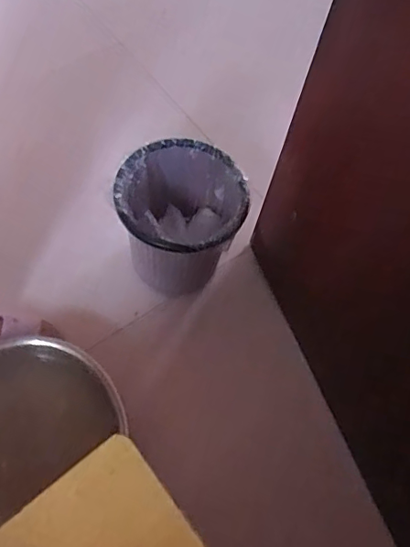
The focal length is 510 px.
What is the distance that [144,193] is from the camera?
99.9 centimetres

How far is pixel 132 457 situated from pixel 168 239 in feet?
1.91

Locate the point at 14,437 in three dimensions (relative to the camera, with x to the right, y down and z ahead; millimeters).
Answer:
(-340, 286, 928)

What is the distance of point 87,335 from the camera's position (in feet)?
3.56

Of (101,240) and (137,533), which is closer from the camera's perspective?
(137,533)

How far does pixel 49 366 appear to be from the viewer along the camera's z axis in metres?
0.98

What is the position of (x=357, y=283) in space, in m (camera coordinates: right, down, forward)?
(0.298, 0.016, 1.035)

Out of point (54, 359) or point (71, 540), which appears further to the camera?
point (54, 359)

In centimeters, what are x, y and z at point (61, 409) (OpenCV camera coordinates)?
(-26.6, 24.6, 96.5)

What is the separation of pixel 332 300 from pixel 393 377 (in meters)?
0.18

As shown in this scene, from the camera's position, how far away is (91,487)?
36.8 centimetres

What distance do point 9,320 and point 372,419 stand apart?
0.75m

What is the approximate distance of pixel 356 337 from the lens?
1057 millimetres

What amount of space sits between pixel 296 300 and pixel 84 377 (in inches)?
18.42

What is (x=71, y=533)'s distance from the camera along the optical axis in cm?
35.7

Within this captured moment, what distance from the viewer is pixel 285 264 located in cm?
113.2

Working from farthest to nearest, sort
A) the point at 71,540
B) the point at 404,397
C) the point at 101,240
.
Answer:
the point at 101,240
the point at 404,397
the point at 71,540

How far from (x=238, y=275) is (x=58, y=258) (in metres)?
0.51

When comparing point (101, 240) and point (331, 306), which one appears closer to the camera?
point (331, 306)

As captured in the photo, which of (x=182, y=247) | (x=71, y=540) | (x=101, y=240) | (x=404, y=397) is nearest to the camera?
(x=71, y=540)

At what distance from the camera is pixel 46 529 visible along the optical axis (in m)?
0.36

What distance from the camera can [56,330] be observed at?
1077 millimetres

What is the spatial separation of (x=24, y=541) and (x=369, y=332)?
81.8 centimetres
